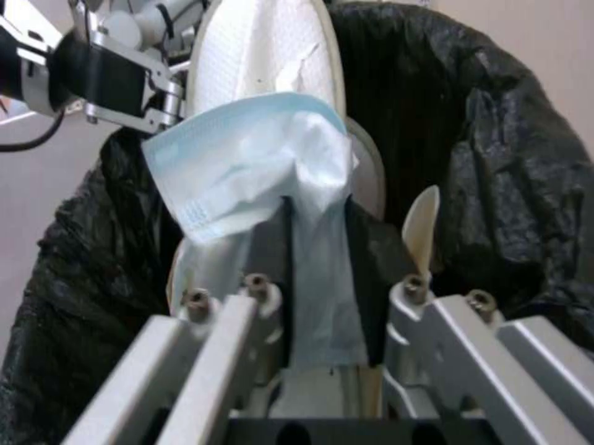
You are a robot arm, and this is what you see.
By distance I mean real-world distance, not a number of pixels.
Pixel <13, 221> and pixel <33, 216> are 33 mm apart.
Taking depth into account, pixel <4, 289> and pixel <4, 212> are 132 mm apart.
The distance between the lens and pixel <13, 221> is 595 mm.
